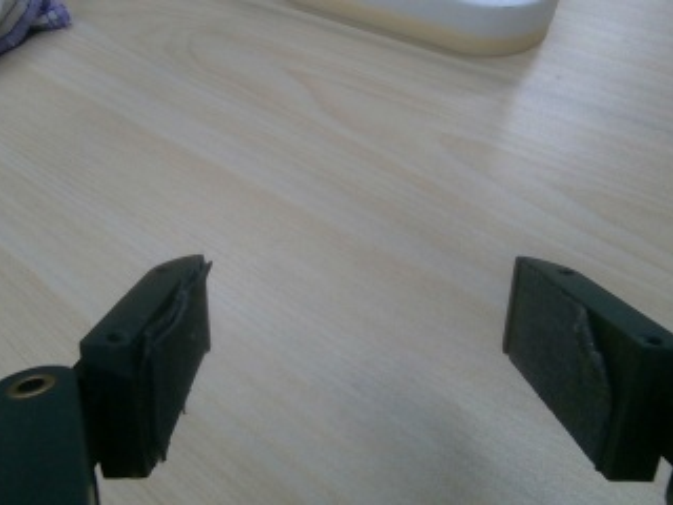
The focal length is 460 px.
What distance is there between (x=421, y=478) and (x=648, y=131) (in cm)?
17.1

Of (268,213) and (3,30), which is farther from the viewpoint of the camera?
(3,30)

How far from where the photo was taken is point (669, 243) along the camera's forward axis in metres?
0.165

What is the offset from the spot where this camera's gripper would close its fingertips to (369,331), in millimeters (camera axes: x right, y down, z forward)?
(7, 19, 38)

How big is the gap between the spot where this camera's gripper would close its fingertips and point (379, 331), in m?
0.044

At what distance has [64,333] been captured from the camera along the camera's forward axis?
154 mm

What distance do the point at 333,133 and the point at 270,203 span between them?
0.154 ft

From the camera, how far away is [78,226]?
181 millimetres

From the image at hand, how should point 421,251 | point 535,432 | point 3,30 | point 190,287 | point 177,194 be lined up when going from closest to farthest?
point 190,287 < point 535,432 < point 421,251 < point 177,194 < point 3,30

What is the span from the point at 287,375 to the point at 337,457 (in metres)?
0.029

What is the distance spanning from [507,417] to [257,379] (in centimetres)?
7.5

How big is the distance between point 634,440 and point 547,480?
2.49 inches

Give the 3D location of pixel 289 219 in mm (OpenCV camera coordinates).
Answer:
(-19, -13, 178)

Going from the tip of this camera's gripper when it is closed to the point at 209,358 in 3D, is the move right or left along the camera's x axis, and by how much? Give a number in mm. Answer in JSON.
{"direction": "left", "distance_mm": 45}

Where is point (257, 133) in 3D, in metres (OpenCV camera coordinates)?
(-0.036, -0.054, 0.207)

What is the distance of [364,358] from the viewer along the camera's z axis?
0.145 m

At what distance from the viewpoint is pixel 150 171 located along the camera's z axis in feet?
0.643

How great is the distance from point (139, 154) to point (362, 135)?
10.1 centimetres

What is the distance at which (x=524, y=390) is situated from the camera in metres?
0.138

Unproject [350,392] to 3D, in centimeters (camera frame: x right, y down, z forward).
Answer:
(0.4, 4.3, 14.0)

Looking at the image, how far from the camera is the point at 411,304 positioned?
15.5 centimetres

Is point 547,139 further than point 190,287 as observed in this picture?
Yes

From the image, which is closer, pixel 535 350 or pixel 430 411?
pixel 535 350

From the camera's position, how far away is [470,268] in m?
0.162

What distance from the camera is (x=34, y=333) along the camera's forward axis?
0.506 feet

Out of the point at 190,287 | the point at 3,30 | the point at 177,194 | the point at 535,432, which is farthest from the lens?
the point at 3,30

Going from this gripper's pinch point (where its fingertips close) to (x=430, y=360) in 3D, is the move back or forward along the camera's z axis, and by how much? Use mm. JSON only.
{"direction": "forward", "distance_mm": 31}
